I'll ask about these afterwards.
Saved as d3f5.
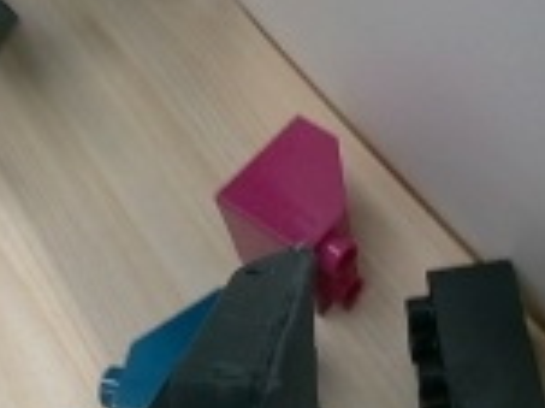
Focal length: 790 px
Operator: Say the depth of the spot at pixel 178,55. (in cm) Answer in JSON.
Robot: {"estimate_cm": 26.8}
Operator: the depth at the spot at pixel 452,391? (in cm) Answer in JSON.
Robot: {"estimate_cm": 15.4}
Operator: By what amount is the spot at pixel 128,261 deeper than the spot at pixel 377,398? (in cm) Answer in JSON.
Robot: {"estimate_cm": 3.6}
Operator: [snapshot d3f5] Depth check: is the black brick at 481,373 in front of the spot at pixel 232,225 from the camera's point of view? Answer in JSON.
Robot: {"estimate": true}
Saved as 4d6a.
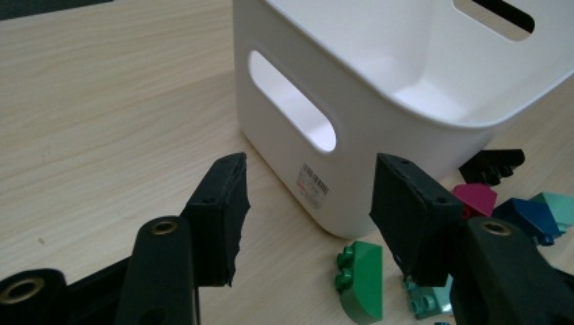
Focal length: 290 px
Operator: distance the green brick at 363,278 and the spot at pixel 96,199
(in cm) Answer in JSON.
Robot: {"estimate_cm": 20.7}
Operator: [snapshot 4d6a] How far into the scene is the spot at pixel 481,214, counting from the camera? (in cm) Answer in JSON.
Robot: {"estimate_cm": 23.2}
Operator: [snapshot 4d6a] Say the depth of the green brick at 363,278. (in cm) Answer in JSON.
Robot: {"estimate_cm": 19.0}
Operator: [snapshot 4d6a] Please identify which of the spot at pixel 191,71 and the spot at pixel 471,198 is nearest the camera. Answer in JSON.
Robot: {"estimate": "spot at pixel 471,198"}
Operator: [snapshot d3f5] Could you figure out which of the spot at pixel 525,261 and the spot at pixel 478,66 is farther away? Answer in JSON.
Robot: {"estimate": "spot at pixel 525,261"}
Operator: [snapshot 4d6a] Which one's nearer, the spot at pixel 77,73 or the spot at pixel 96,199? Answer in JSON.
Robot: {"estimate": "spot at pixel 96,199"}
